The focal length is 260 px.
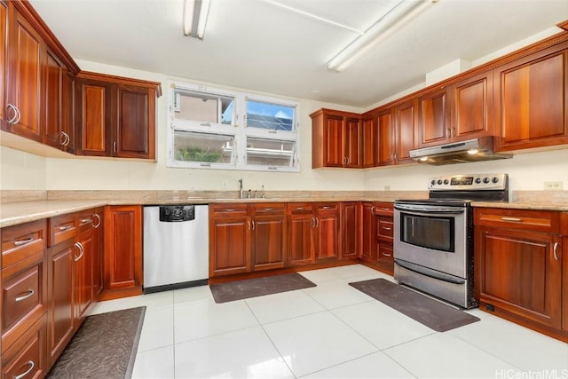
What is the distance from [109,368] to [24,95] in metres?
1.98

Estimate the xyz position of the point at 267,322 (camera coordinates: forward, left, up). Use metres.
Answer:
(2.17, 0.14, -1.10)

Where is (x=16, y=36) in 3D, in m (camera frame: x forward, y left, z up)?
(1.77, 1.81, 1.03)

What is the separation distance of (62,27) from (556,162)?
4776 millimetres

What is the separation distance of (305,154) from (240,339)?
3.00m

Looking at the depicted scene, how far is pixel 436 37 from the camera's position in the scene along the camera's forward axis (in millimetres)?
2592

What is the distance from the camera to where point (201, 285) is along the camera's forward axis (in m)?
2.99

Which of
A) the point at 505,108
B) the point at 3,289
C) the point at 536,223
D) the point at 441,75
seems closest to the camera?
the point at 3,289

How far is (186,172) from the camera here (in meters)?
3.55

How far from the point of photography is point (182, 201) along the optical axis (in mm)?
2898

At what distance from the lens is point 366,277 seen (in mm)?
3320

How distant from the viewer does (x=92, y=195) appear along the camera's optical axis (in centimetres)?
308

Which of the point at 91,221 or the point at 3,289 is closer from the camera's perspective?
the point at 3,289

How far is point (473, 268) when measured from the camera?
2.44 meters

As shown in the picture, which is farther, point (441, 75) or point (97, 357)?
point (441, 75)

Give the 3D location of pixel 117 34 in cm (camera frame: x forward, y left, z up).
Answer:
(257, 164, 153)

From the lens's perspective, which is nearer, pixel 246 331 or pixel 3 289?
pixel 3 289

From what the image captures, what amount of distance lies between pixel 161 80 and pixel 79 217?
2218 mm

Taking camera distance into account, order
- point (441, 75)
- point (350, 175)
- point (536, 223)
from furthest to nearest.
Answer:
1. point (350, 175)
2. point (441, 75)
3. point (536, 223)

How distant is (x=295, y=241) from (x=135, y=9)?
292cm

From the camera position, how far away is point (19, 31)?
5.91 feet

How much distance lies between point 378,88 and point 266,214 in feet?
8.21

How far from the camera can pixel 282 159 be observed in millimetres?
4219
